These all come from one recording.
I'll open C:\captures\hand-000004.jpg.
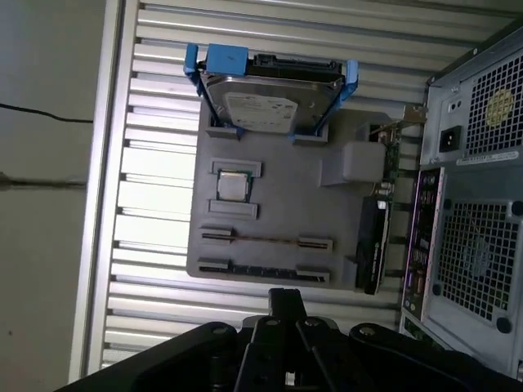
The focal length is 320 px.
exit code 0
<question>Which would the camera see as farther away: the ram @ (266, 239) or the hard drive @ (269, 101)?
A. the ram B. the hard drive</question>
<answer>A</answer>
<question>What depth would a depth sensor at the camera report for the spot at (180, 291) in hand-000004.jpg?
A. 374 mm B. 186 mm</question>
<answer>A</answer>
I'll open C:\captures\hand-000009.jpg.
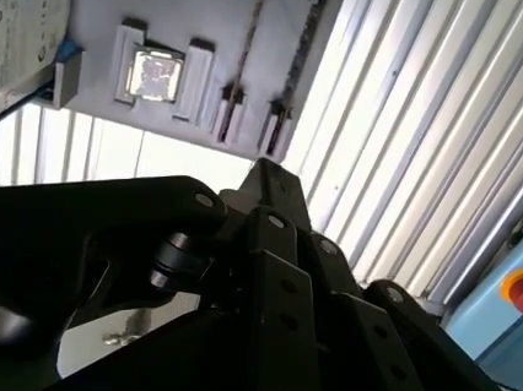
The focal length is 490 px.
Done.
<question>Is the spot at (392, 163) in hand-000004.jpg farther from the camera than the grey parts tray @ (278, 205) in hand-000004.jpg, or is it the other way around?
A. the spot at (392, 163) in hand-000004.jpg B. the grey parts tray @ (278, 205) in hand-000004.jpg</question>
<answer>B</answer>
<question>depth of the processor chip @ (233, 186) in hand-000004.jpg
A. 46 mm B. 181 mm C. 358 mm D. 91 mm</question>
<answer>C</answer>
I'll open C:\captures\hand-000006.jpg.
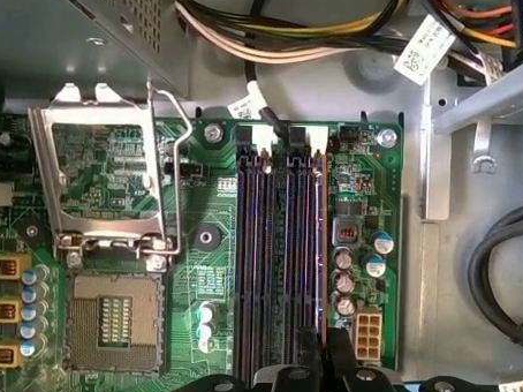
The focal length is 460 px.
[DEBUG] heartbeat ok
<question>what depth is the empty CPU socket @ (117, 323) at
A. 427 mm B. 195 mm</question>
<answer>B</answer>
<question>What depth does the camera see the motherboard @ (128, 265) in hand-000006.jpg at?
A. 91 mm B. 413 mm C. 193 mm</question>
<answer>C</answer>
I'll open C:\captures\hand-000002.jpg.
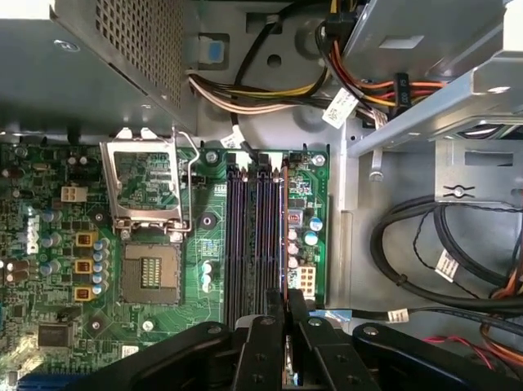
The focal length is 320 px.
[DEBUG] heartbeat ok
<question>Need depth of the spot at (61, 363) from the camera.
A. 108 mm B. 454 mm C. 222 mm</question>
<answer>C</answer>
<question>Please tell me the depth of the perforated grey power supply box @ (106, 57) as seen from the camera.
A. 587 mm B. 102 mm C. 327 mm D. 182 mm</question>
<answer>B</answer>
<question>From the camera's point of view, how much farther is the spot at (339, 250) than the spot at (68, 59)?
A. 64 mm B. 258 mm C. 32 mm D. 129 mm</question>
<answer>D</answer>
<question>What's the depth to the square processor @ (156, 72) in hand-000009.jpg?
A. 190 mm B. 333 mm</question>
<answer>B</answer>
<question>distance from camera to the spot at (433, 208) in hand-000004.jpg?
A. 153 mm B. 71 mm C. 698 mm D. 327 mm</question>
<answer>D</answer>
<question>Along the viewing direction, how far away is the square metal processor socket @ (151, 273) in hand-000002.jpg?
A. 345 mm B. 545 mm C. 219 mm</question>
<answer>C</answer>
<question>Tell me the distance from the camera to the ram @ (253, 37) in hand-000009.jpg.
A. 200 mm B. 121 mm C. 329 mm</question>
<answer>C</answer>
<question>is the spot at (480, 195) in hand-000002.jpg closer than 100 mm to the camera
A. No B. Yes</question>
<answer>A</answer>
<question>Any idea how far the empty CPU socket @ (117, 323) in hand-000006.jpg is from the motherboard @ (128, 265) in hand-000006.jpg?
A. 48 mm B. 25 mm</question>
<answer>B</answer>
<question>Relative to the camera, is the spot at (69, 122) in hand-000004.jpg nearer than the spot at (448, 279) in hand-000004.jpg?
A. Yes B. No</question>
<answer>B</answer>
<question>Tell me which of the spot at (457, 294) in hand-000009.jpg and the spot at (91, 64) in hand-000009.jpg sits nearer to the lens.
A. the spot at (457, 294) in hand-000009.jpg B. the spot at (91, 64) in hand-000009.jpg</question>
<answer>B</answer>
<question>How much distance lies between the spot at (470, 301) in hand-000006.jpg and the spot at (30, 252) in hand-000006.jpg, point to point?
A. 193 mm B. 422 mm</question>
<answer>A</answer>
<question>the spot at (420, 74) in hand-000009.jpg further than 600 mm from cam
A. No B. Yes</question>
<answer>A</answer>
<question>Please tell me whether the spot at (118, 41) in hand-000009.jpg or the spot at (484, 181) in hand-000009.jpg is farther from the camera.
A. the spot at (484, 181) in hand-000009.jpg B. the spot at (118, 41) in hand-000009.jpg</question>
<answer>A</answer>
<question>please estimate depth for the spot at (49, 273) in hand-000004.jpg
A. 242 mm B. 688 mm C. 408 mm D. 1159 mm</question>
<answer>D</answer>
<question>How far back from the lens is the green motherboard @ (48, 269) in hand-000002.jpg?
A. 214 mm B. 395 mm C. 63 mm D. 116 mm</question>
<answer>A</answer>
